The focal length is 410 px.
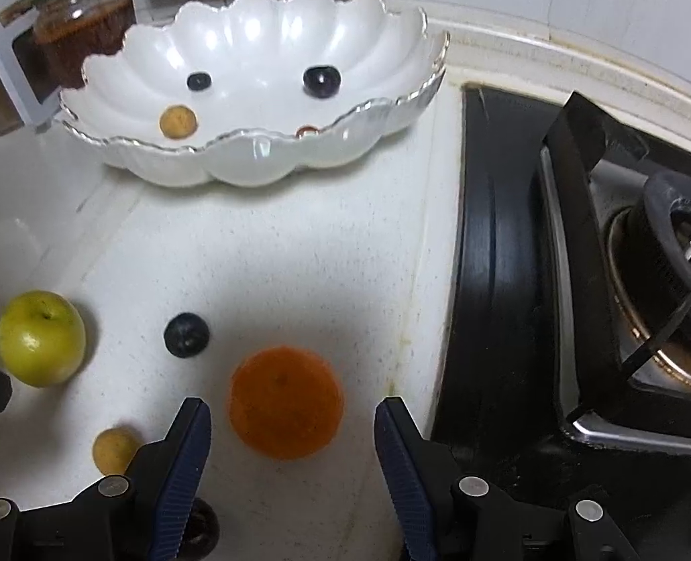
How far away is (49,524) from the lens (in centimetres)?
5.6

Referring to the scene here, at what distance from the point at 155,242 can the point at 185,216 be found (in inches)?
1.00

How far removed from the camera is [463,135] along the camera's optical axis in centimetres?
28.7

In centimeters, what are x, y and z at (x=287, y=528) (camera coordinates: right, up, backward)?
(-2.0, -9.7, -14.0)

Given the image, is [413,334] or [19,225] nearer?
[413,334]

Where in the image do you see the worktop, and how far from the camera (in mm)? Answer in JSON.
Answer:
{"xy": [32, 251], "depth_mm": 229}

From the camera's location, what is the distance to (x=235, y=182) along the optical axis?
0.219 m

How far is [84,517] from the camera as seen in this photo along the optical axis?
57 mm

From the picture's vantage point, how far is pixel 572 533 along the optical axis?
0.060 meters

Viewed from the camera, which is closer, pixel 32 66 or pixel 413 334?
pixel 413 334

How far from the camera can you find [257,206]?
0.799 feet

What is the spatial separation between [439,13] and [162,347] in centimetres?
37.8

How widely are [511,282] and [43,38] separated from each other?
1.363 feet

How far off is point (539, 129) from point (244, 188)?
0.767 feet

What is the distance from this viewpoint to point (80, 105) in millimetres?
233

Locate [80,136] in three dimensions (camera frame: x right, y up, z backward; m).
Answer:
(-0.148, 0.085, -0.190)

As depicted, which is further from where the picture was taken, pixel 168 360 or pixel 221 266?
pixel 221 266

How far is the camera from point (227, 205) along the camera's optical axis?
245 millimetres
